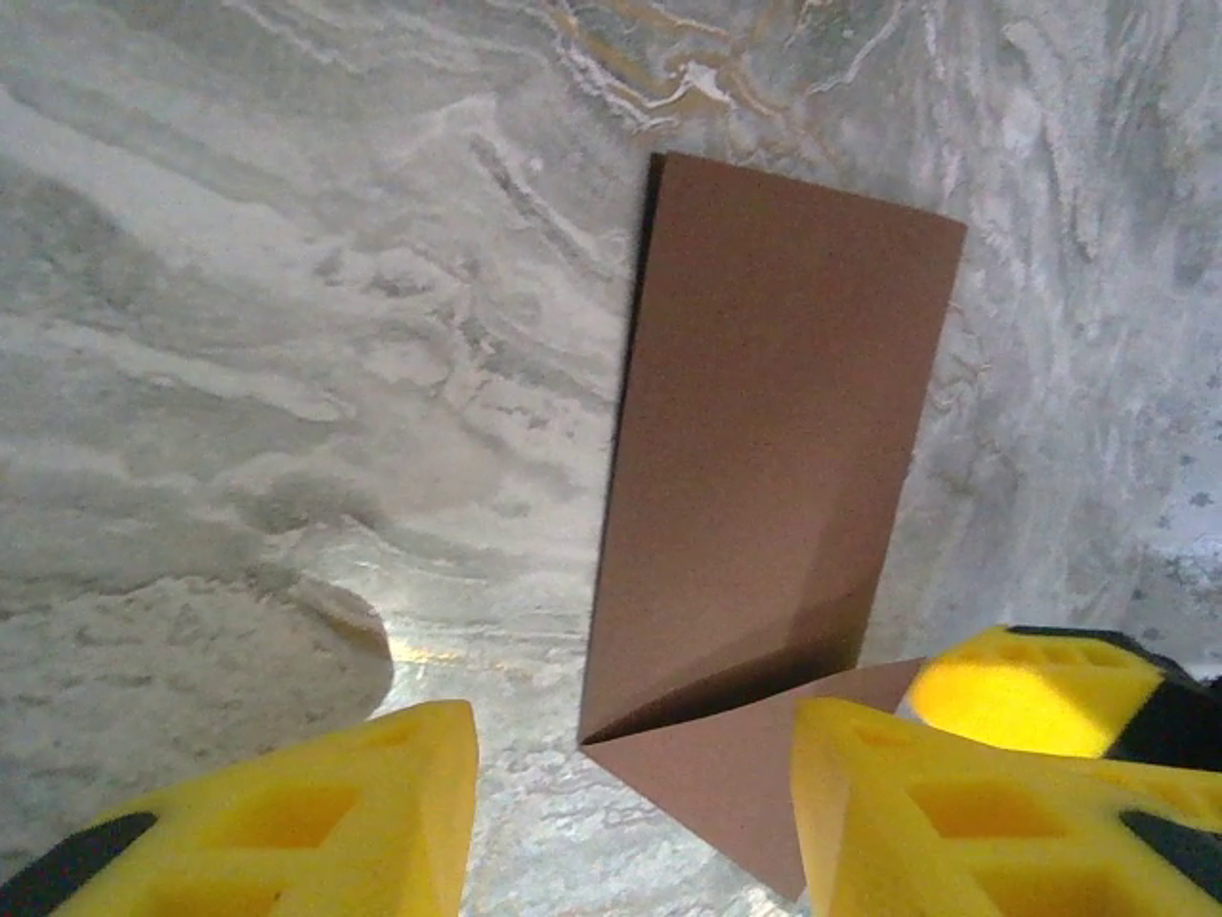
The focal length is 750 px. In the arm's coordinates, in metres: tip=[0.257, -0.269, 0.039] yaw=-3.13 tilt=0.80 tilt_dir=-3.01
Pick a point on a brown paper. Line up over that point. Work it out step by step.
Brown paper: at (791, 297)
Where the gripper would land: (506, 657)
Offset right in the image ≈ 0.064 m
Offset up in the image ≈ 0.045 m
Image right, in the arm's axes = (cos(yaw), sin(yaw)) = (cos(-3.13), sin(-3.13)) = (-1.000, -0.012)
Image up, in the arm's axes = (-sin(yaw), cos(yaw)) = (0.012, -1.000)
Move = offset right × image right + offset up × image up = 0.064 × (-1.000, -0.012) + 0.045 × (0.012, -1.000) = (-0.063, -0.046) m
Goal = tip + move = (0.257, -0.269) + (-0.063, -0.046) = (0.194, -0.315) m
Length of the move = √((-0.063)² + (-0.046)²) = 0.078 m
Lined up to begin with (within 0.02 m)? 0.078 ≥ 0.02, so no
